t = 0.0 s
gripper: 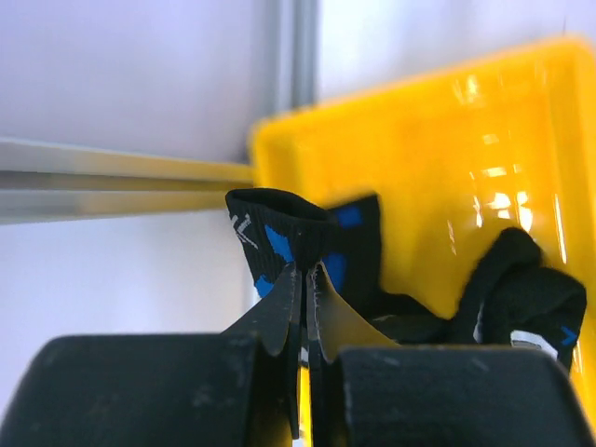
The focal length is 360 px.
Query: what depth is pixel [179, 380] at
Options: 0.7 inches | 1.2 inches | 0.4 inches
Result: 1.2 inches
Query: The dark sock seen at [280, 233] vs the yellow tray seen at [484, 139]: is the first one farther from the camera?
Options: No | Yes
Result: No
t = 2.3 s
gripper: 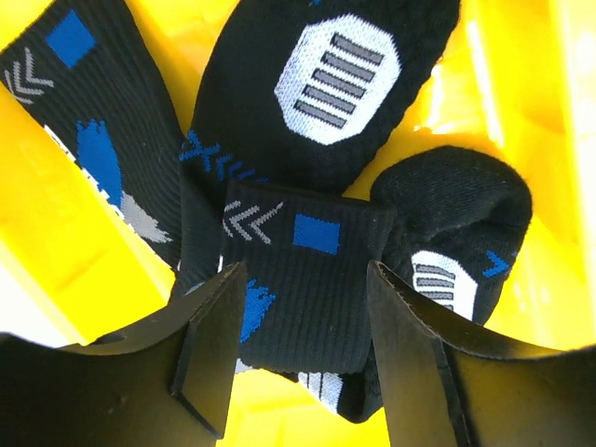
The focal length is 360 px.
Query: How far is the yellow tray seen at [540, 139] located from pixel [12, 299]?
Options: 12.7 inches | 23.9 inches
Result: 12.7 inches
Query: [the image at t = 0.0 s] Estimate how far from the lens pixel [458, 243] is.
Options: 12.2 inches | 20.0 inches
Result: 12.2 inches
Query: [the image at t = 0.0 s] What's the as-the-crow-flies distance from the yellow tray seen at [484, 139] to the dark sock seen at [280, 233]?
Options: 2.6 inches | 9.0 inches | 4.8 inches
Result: 9.0 inches
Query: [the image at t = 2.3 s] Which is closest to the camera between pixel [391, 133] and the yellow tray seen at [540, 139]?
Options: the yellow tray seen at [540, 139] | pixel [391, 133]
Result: the yellow tray seen at [540, 139]
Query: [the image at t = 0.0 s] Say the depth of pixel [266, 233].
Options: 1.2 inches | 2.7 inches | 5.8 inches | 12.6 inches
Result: 5.8 inches
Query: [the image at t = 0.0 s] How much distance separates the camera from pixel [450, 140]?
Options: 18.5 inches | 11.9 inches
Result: 11.9 inches
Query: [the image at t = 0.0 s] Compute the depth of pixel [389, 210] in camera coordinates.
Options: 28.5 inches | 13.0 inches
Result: 13.0 inches
